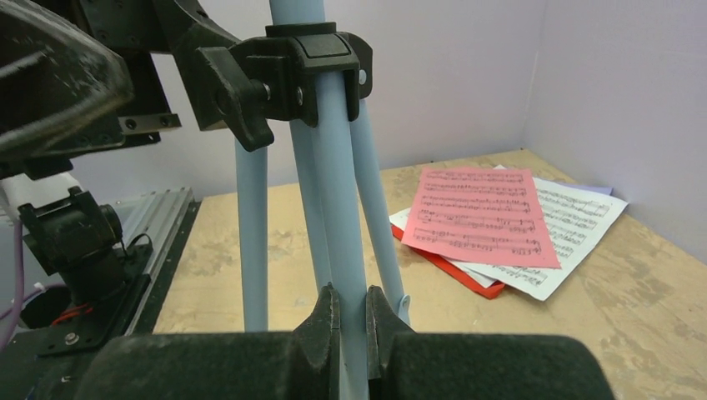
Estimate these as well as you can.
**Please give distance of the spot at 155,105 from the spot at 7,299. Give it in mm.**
491 mm

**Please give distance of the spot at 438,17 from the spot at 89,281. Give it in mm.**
690 mm

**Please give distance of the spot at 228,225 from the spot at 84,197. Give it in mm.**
232 mm

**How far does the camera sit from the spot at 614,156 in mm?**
583 mm

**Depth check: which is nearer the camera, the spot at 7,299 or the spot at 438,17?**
the spot at 7,299

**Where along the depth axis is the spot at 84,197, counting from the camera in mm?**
423 mm

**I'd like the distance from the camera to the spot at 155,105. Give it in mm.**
221 mm

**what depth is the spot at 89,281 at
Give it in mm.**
451 mm

